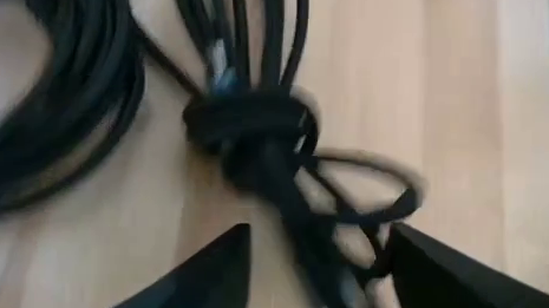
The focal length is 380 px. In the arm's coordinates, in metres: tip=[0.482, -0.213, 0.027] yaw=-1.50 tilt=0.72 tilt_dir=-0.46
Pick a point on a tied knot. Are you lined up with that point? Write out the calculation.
Tied knot: pixel (298, 216)
Spot straight below the gripper: (318, 245)
Offset right in the picture ≈ -0.007 m
Offset up in the picture ≈ 0.008 m
Picture right, in the arm's axes = (cos(yaw), sin(yaw)) = (cos(-1.50), sin(-1.50)) = (0.071, -0.997)
Picture up, in the arm's axes = (-sin(yaw), cos(yaw)) = (0.997, 0.071)
Move = offset right × picture right + offset up × picture up = -0.007 × (0.071, -0.997) + 0.008 × (0.997, 0.071) = (0.007, 0.008) m
Target = tip + move = (0.482, -0.213) + (0.007, 0.008) = (0.489, -0.205) m
Length of the move = √(0.007² + 0.008²) = 0.011 m
Lined up (within 0.02 m)? 0.011 < 0.02, so yes
